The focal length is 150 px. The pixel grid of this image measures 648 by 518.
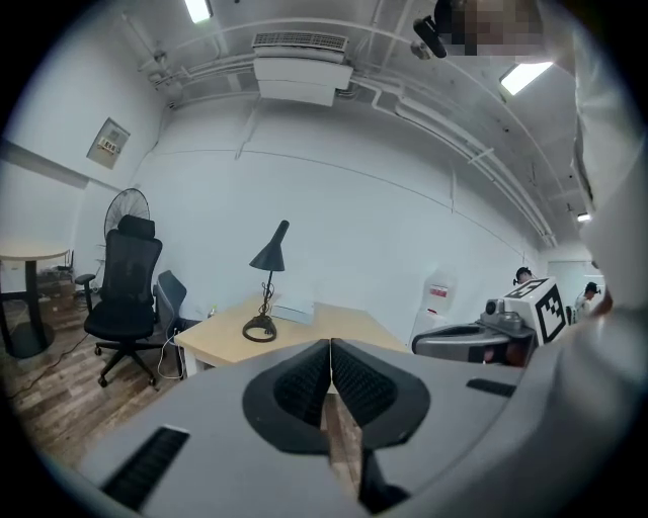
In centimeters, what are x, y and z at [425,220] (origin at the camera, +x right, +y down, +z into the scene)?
(109.4, -44.9, 147.4)

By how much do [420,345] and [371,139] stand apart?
2036 mm

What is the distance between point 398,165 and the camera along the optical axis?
146.9 centimetres

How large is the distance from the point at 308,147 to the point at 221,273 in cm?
155.7

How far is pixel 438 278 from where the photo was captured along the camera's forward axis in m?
1.318

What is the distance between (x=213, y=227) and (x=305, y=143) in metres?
1.290

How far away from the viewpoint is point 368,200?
1.423 meters

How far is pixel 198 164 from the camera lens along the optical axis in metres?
1.280

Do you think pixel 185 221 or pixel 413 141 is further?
pixel 413 141

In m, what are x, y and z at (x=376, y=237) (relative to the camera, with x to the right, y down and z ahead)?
(0.484, -0.228, 1.420)

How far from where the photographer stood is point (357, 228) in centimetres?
140.7

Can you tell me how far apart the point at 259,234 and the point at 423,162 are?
206.3 cm

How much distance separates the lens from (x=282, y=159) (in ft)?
4.483

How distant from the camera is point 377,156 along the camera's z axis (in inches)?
57.08

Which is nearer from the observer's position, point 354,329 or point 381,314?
point 354,329

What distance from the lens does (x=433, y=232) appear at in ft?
4.853

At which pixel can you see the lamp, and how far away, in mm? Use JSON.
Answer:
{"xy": [268, 251], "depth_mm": 585}
